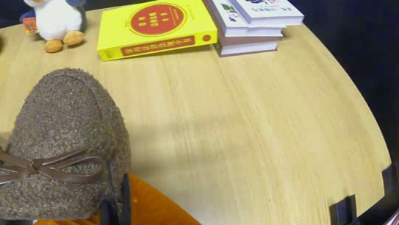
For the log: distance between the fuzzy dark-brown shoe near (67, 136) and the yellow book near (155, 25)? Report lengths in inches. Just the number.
17.7
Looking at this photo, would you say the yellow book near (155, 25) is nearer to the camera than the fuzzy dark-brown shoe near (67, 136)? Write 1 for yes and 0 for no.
0
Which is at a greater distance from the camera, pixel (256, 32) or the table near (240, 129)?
pixel (256, 32)
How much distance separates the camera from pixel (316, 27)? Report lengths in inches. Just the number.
37.8
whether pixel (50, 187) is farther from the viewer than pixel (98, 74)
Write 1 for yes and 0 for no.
0
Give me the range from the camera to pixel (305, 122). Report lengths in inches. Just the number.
18.2
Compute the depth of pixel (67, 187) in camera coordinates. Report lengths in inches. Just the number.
3.9
